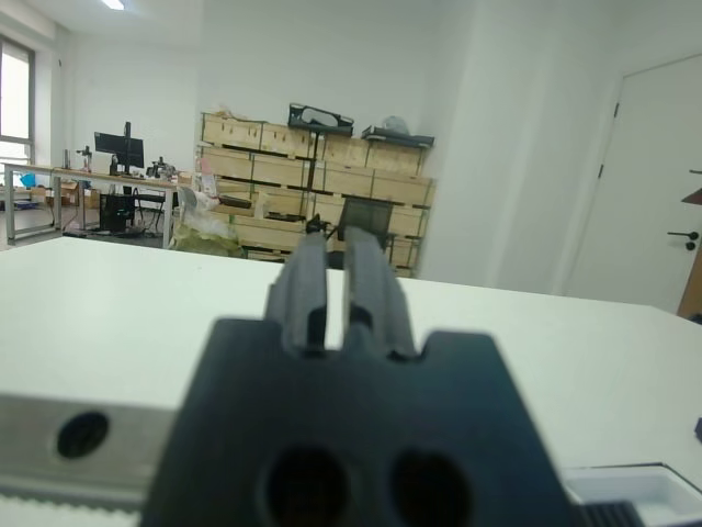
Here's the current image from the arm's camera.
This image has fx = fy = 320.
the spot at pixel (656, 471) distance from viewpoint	20.3 centimetres
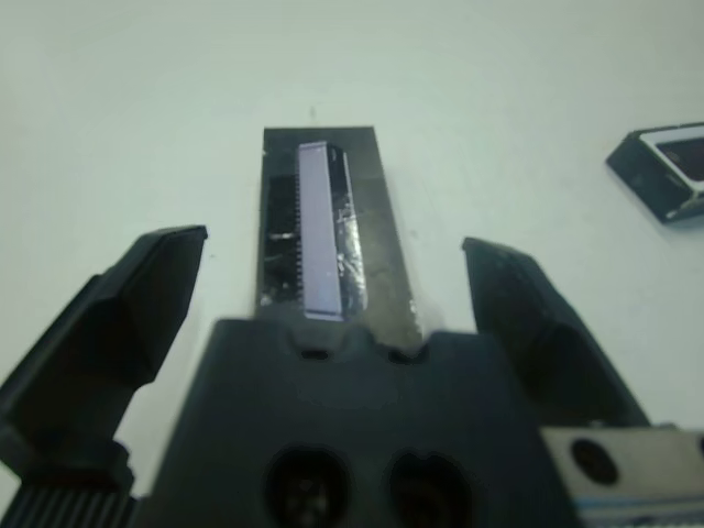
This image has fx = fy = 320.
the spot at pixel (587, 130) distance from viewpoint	19.9 centimetres
